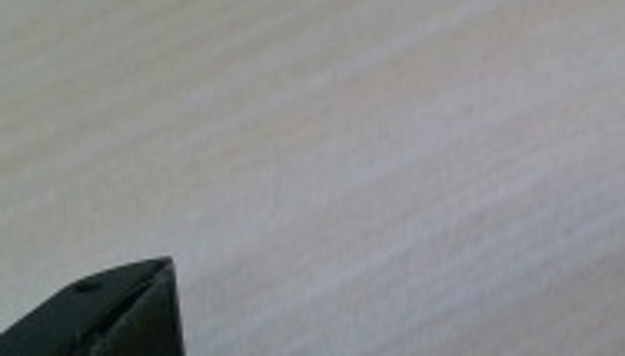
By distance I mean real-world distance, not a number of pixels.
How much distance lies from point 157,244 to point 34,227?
0.021 meters

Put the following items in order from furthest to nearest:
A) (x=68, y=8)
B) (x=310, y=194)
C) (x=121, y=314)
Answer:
1. (x=68, y=8)
2. (x=310, y=194)
3. (x=121, y=314)

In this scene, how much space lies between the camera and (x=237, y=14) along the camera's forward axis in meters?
0.148

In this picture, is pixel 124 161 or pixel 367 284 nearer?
pixel 367 284

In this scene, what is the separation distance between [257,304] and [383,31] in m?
0.058

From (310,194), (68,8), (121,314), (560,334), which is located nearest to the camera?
(121,314)

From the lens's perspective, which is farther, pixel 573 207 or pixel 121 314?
pixel 573 207

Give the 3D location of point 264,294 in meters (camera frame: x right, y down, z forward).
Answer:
(-0.007, 0.018, 0.115)

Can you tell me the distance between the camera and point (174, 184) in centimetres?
12.9

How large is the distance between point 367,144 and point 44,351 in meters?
0.069

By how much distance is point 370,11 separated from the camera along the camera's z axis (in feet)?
0.470

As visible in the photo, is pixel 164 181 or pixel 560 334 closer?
pixel 560 334

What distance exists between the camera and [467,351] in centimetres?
10.3

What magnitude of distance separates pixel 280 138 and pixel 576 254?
5.5cm

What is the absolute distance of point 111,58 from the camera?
0.147 metres

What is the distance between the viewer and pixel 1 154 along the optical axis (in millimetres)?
139

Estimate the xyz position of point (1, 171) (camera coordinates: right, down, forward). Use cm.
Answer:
(-5.1, -0.1, 13.7)

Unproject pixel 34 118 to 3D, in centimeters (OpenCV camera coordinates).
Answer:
(-4.8, -1.0, 14.2)

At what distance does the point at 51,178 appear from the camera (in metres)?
0.134

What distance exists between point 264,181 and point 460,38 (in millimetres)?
46

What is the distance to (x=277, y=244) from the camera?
119 mm

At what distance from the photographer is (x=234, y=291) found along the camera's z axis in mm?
116
